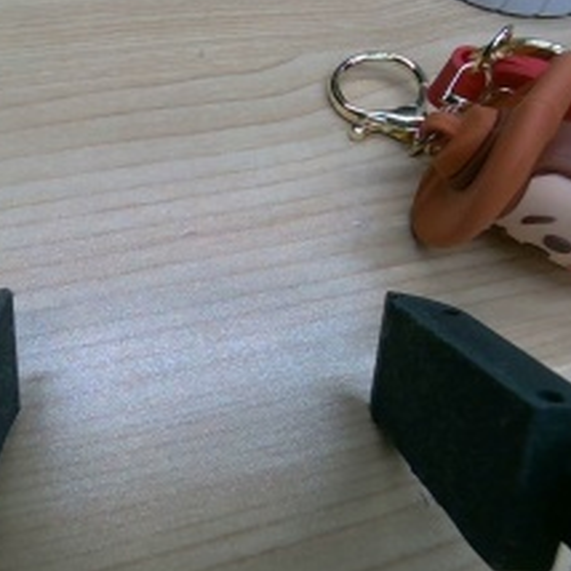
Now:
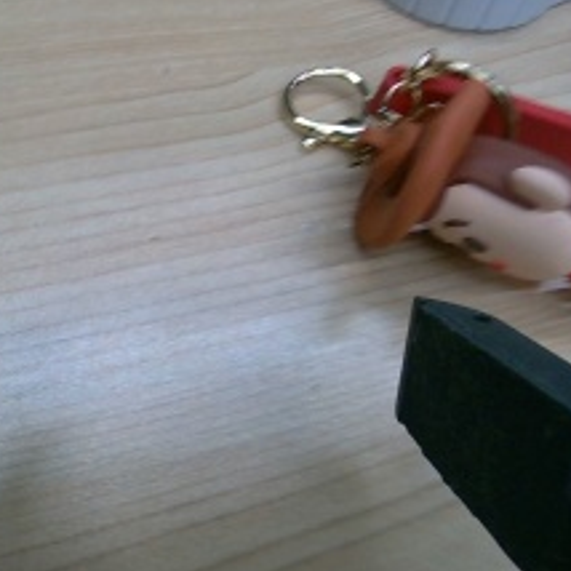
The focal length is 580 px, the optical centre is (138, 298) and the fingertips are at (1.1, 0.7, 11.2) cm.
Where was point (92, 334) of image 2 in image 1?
[121, 339]
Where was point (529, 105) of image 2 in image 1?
out of view
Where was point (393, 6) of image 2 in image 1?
out of view
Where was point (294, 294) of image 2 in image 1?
[346, 298]
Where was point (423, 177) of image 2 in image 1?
[507, 166]
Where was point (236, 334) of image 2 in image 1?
[283, 341]
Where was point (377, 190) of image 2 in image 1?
[440, 183]
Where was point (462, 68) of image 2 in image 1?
[545, 45]
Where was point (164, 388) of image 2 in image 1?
[202, 400]
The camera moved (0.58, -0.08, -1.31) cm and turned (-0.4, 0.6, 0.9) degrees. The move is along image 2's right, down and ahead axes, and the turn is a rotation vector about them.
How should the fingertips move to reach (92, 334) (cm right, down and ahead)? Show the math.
Match in image 1: (121, 339)
Lens distortion: small
Without the rotation = (121, 339) rotated by (0.4, -0.6, -0.9) degrees = (116, 335)
Parallax in x = 116 - 92 = 24 px
Pixels from centre = 116 - 138 = -22 px
Depth = (focal length * move right - pixels from centre * move ahead) / parallax = (580 * 0.58 - (-22) * (-1.31)) / 24 = (336.4 - 28.82) / 24 = 307.58 / 24 = 12.8 cm
Right of the camera = (x - centre x) * depth / focal length = (92 - 138) * 12.8 / 580 = -1.0 cm
Down from the camera = (y - centre y) * depth / focal length = (334 - 298) * 12.8 / 580 = 0.8 cm
Offset = (right, down, depth) - fingertips = (-1.0, 0.8, 12.8) - (1.1, 0.7, 11.2) = (-2.1, 0.1, 1.6) cm
Is that point where the fingertips would close? maybe
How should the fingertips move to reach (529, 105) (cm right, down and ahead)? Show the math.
Match in image 1: out of view, so can't triangulate
Depth: about 12.9 cm
Right of the camera = (x - centre x) * depth / focal length = (529 - 138) * 12.9 / 580 = 8.7 cm
Down from the camera = (y - centre y) * depth / focal length = (105 - 298) * 12.9 / 580 = -4.3 cm
Offset = (right, down, depth) - fingertips = (8.7, -4.3, 12.9) - (1.1, 0.7, 11.2) = (7.6, -5.0, 1.7) cm
Is that point where the fingertips would close? no
